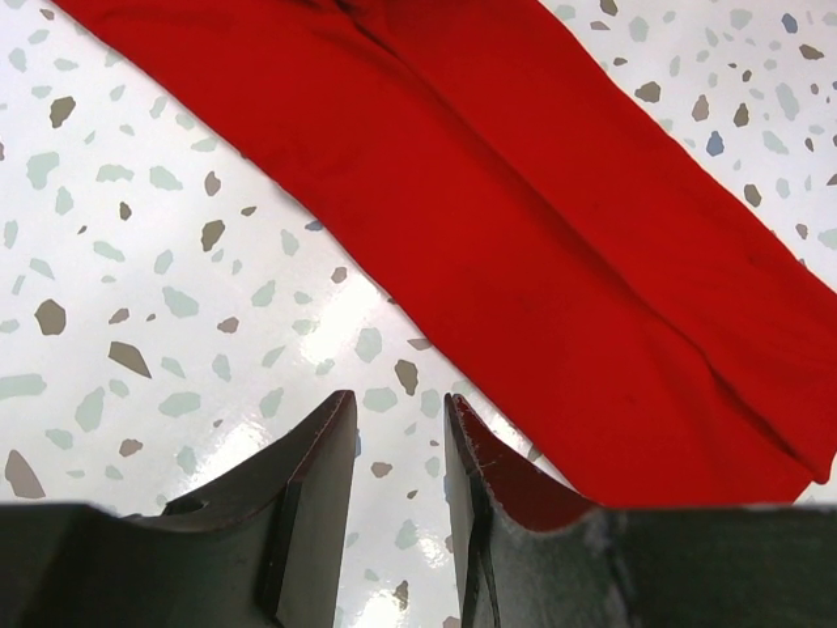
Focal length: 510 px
Question: By how much should the gripper move forward to bring its tips level with the red cloth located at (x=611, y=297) in mm?
Answer: 133 millimeters

Question: Compute the lateral displacement of the red cloth from the center of the fingertips. Give it in mm.
Answer: right: 121 millimeters

